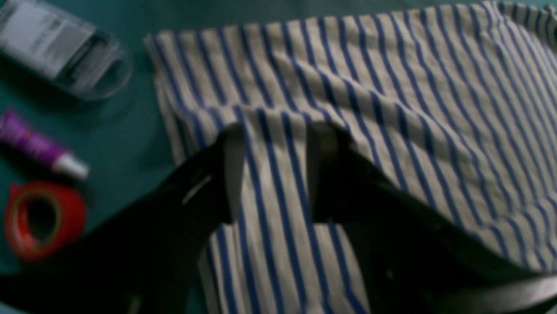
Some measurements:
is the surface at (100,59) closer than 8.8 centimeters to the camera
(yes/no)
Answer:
no
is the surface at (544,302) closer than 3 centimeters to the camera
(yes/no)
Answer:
no
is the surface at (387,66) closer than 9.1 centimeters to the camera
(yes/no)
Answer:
no
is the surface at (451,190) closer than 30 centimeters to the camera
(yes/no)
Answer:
yes
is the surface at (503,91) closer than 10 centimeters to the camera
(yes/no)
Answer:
no
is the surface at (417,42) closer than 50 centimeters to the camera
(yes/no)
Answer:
yes
